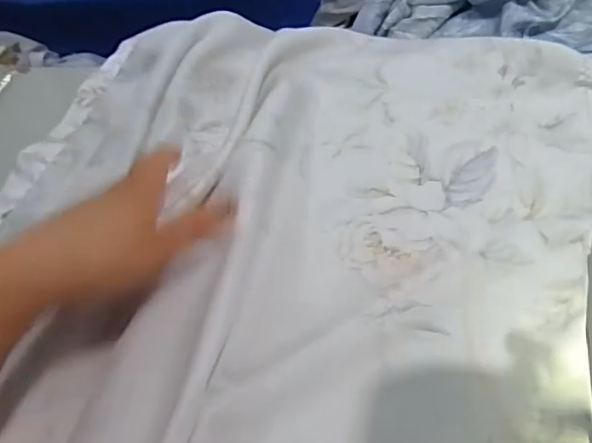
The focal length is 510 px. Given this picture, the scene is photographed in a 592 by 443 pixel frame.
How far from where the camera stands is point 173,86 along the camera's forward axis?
1.525 feet

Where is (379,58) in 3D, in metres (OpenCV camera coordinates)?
(0.075, -0.142, 0.434)

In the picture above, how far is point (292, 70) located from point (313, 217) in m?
0.152

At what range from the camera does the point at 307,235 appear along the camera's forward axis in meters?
0.349

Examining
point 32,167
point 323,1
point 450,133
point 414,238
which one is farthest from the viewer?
point 323,1

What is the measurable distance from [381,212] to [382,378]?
11.8cm

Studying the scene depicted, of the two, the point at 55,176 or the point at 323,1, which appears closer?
the point at 55,176

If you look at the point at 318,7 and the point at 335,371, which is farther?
the point at 318,7

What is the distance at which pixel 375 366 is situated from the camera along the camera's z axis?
286mm

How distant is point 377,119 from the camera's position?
15.72 inches

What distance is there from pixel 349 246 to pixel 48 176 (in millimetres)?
270

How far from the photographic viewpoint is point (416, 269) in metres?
0.315

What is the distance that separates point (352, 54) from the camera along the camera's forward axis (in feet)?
1.455

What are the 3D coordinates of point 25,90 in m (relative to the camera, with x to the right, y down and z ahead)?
(-0.280, -0.141, 0.589)

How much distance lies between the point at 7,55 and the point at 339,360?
0.548 meters

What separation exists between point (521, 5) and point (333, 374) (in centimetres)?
41.8

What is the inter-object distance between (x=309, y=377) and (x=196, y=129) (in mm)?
245

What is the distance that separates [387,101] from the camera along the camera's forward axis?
1.330 ft

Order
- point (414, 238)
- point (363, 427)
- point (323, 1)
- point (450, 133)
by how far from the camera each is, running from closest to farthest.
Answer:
point (363, 427), point (414, 238), point (450, 133), point (323, 1)

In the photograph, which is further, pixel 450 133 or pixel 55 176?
pixel 55 176

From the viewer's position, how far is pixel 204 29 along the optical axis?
1.673 feet

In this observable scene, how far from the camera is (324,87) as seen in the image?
0.424 metres

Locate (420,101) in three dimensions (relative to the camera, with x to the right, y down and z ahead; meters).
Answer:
(0.102, -0.097, 0.399)
